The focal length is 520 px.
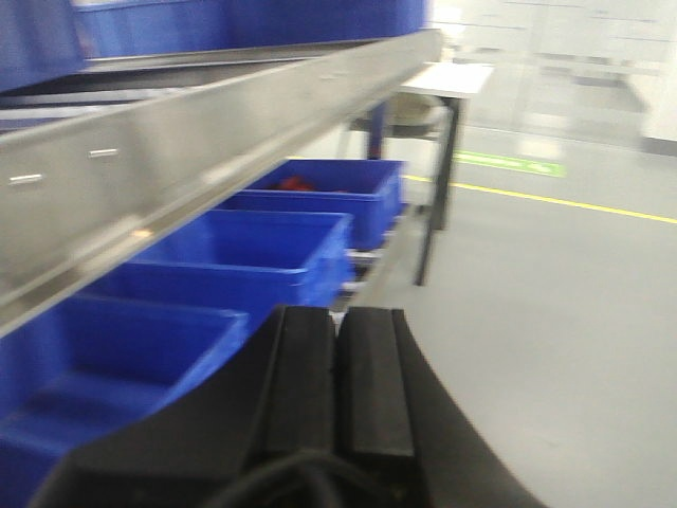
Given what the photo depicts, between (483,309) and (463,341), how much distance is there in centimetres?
23.7

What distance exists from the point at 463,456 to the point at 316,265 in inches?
35.47

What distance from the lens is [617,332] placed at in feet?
6.243

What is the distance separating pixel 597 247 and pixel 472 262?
2.251 feet

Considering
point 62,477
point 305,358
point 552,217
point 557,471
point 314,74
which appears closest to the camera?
point 62,477

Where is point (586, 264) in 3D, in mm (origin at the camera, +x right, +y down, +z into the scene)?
(1167, 158, 2373)

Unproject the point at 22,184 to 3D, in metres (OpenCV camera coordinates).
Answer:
(-0.172, -0.025, 0.296)

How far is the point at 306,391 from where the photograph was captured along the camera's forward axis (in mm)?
89

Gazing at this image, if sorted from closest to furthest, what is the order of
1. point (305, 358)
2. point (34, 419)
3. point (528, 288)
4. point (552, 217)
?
point (305, 358) → point (34, 419) → point (528, 288) → point (552, 217)

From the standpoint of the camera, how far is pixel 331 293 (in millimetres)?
1083

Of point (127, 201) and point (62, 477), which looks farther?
point (127, 201)

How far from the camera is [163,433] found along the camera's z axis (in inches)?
2.81

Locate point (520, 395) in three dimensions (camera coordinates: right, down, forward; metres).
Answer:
(0.593, 0.510, 1.612)

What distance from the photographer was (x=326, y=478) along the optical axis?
0.234 ft

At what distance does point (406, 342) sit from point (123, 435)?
0.057 metres

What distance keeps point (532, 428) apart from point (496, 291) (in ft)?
2.359

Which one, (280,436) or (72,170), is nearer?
(280,436)

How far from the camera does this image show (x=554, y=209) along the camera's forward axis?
297.4 centimetres

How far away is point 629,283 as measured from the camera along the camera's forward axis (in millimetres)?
2227

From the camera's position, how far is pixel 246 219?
1.199 metres

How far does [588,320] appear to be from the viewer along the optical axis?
1980mm

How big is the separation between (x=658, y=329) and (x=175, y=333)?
1790 mm

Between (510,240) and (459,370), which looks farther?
(510,240)
